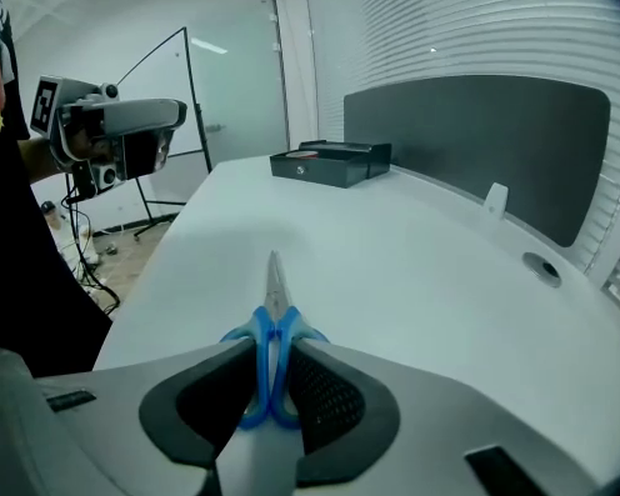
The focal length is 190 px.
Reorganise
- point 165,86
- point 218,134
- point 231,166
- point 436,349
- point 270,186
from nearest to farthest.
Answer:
point 436,349, point 270,186, point 231,166, point 165,86, point 218,134

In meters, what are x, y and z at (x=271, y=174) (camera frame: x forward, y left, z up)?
(0.528, 0.109, 0.220)

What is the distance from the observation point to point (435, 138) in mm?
380

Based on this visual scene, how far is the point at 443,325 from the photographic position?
0.13 meters

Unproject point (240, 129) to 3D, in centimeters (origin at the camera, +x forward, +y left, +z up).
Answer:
(165.7, 67.8, 123.5)

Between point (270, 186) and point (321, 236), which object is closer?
point (321, 236)

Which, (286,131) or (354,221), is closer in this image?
(354,221)

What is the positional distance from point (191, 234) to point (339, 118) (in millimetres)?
879

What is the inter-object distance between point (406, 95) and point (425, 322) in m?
0.55

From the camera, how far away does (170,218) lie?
6.479 ft

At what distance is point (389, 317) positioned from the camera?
0.14 metres

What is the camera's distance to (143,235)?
68.10 inches

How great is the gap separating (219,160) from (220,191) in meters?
1.76

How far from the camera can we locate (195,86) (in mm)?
1293

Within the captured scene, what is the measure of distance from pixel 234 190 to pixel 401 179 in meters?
0.42

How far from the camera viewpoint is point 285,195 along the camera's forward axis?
360 mm

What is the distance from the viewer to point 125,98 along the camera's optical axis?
0.92m

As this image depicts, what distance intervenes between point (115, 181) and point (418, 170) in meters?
0.62

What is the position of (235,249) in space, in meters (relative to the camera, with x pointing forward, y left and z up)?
(0.210, 0.087, -0.002)

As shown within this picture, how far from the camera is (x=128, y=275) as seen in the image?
1.18 m

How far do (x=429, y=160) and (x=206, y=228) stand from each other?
518 millimetres

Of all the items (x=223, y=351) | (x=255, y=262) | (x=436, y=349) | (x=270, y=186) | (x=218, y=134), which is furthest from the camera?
(x=218, y=134)
